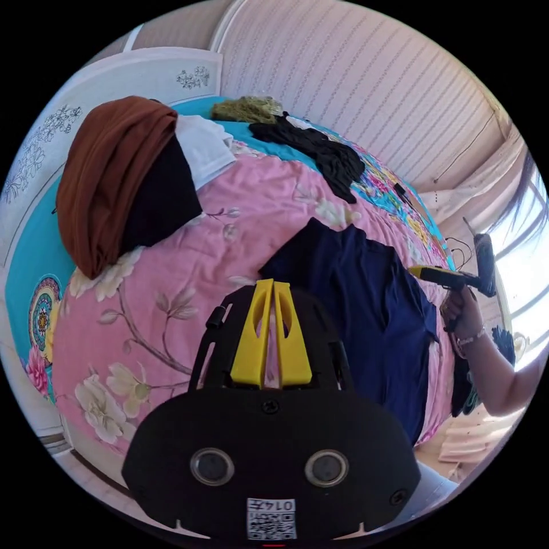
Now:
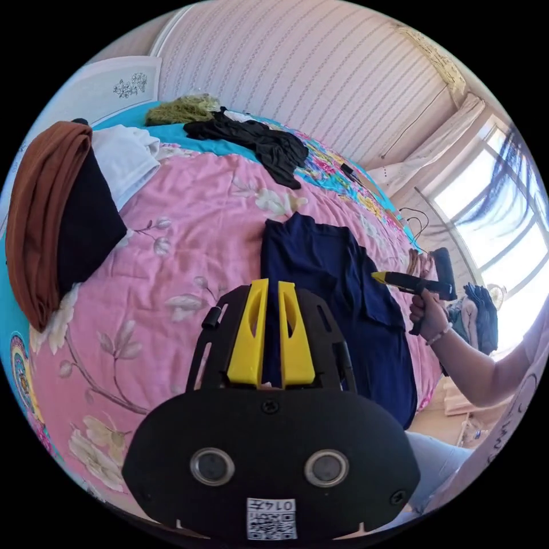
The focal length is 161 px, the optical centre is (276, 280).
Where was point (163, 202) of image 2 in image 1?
[235, 194]
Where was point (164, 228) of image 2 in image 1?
[235, 217]
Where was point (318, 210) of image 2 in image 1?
[370, 226]
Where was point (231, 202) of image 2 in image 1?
[294, 206]
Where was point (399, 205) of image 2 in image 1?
[446, 234]
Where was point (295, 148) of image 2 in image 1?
[353, 162]
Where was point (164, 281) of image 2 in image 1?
[229, 261]
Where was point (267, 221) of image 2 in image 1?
[325, 228]
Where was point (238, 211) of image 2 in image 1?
[299, 215]
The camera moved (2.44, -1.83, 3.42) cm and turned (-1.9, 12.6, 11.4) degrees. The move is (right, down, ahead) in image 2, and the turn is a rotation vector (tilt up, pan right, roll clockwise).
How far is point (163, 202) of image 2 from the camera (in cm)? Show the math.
Match in image 1: (235, 194)
Lens distortion: too large to triangulate
Depth by eye ≈ 23.8 cm
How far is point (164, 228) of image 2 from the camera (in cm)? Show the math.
Match in image 1: (235, 217)
Lens distortion: too large to triangulate
Depth by eye ≈ 22.4 cm
